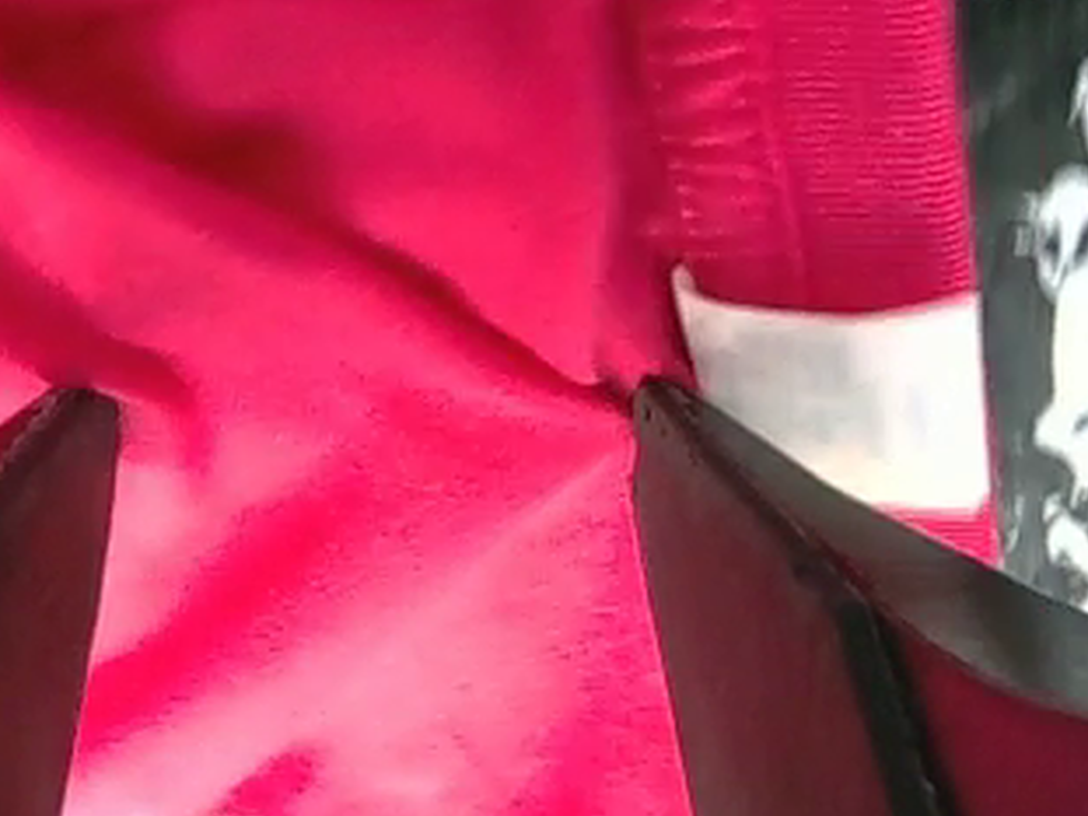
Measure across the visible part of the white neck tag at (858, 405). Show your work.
Real span: about 2.7 cm
Edge pixels: (703, 395), (986, 415)
Span in pixels = sqrt((986 - 703)^2 + (415 - 395)^2) = 284 px
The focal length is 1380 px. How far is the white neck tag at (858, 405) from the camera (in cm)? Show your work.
Distance = focal length * real span / span in pixels = 1380 * 2.7 / 284 = 13.1 cm
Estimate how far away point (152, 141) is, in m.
0.133
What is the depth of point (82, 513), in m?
0.133
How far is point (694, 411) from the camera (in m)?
0.133
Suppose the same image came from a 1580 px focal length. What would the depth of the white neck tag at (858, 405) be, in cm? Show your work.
Distance = focal length * real span / span in pixels = 1580 * 2.7 / 284 = 15.0 cm
